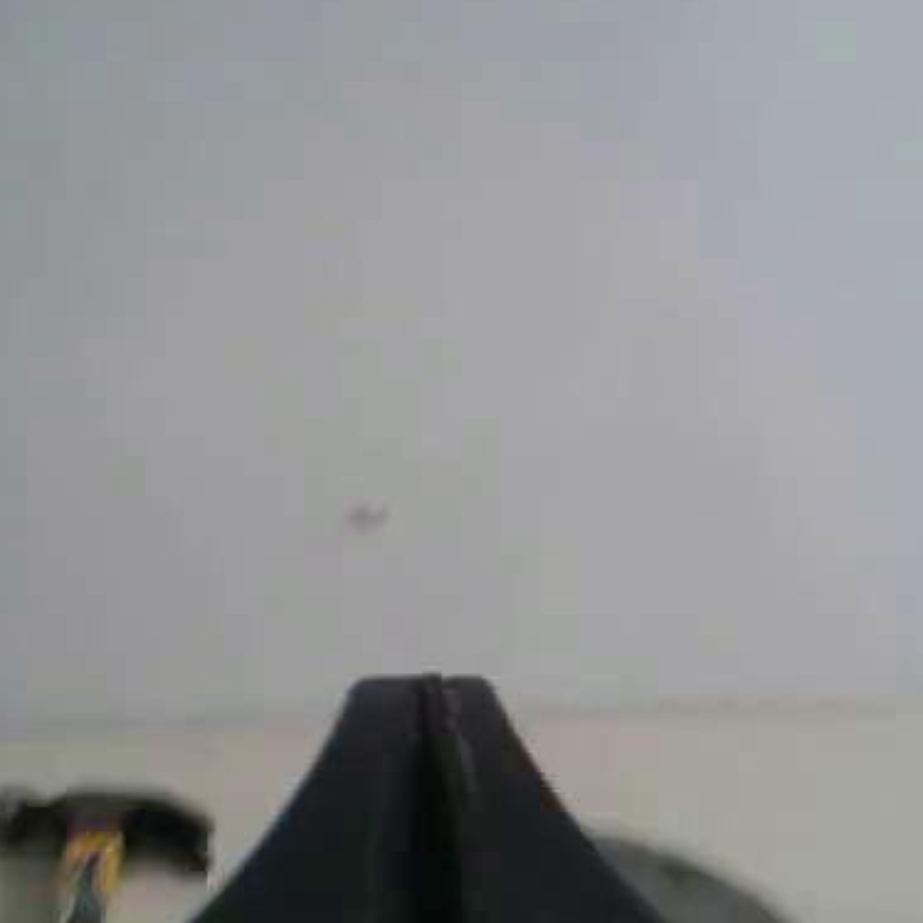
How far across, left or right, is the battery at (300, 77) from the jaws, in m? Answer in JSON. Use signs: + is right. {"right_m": null}
